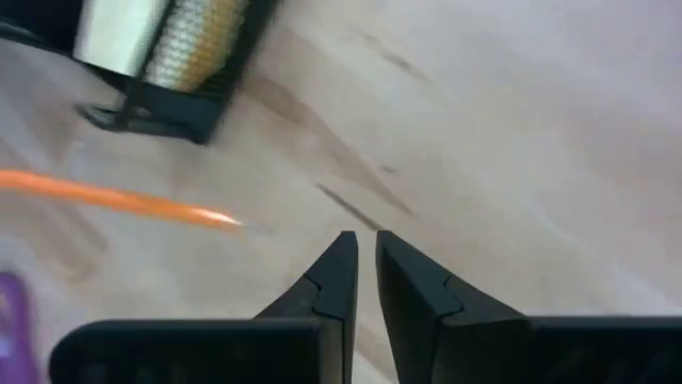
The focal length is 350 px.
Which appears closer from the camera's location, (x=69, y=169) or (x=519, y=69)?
(x=519, y=69)

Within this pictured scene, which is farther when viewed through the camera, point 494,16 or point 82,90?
point 82,90

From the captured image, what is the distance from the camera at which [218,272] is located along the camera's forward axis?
6.11 inches

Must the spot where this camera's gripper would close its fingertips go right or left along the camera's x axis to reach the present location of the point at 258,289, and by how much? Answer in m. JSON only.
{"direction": "left", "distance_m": 0.046}

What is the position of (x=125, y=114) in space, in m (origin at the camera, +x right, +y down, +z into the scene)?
(-0.065, -0.023, 0.105)

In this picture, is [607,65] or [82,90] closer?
[607,65]

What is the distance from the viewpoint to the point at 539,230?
0.392ft

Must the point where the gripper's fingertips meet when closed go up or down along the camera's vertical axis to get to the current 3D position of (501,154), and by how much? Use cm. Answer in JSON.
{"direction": "up", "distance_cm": 3.1}

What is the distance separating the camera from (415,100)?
0.419 ft

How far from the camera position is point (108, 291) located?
173 mm

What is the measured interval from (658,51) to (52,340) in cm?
29.4

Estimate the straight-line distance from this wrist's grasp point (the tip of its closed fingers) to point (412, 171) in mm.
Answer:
37

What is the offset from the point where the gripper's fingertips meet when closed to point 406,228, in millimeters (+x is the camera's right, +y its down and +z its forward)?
(15, -4, 23)

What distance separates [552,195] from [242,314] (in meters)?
0.132

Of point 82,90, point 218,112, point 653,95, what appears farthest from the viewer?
point 82,90

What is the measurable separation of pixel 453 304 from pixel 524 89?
8.9 centimetres

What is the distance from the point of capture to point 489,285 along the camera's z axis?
0.411 ft

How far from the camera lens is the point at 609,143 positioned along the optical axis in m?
0.112

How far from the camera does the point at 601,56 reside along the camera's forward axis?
0.365 feet

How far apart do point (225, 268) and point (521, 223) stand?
0.122m

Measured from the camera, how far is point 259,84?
0.471 feet

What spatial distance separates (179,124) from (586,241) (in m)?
0.149

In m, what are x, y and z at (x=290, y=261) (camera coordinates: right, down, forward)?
(-0.021, 0.030, 0.145)

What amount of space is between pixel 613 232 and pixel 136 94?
0.158 meters

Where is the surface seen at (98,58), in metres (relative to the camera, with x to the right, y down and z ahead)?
(-0.111, -0.061, 0.159)

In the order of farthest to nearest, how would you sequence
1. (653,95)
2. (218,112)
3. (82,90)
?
(82,90), (218,112), (653,95)

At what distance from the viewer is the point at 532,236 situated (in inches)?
4.74
